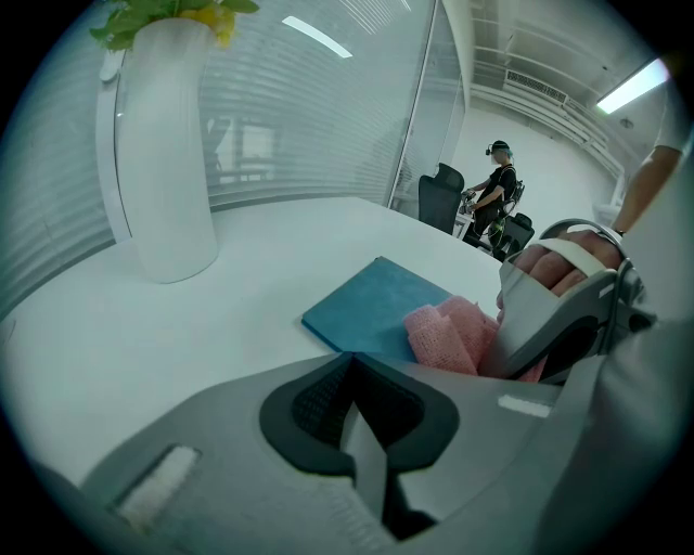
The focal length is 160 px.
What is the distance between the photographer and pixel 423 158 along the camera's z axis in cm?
105.5

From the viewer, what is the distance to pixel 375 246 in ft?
0.97

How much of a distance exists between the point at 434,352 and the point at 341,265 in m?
0.16

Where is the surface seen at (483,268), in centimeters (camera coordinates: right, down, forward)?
(34.6, -1.8, 34.6)

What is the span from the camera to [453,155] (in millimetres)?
2034

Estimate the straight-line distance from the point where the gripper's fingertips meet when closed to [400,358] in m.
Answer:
0.04

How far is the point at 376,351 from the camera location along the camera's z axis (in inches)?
4.84

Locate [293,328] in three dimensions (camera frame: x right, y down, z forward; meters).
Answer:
(-0.046, 0.046, 0.133)

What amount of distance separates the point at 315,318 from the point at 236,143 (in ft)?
1.31

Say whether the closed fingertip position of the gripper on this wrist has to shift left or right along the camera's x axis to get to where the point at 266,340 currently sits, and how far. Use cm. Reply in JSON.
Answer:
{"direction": "left", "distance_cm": 7.2}

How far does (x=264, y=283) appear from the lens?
0.543 ft

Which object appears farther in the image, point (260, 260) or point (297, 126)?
point (297, 126)

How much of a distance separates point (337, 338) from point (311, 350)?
0.075ft

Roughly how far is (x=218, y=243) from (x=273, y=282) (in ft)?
0.41

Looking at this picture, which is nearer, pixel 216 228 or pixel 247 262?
pixel 247 262

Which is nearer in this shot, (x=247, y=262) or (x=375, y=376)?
(x=375, y=376)

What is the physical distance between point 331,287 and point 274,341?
85 mm

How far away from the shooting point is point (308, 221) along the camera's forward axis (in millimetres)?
328

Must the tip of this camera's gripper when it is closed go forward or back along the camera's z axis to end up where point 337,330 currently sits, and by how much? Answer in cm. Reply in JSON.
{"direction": "forward", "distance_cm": 2.3}

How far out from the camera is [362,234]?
1.078 ft

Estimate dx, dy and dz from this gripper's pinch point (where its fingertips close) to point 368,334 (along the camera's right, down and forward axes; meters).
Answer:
(0.010, -0.003, 0.025)

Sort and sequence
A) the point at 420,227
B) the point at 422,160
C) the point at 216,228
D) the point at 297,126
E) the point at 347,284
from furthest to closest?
the point at 422,160 > the point at 420,227 > the point at 297,126 > the point at 216,228 > the point at 347,284

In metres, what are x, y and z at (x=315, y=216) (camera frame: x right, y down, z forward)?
(-0.073, -0.136, 0.362)

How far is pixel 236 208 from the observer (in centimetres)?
31.9

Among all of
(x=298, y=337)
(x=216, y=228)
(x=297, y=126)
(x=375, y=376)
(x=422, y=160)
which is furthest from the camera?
(x=422, y=160)

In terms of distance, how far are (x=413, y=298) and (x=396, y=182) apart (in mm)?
939

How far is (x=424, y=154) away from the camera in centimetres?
103.8
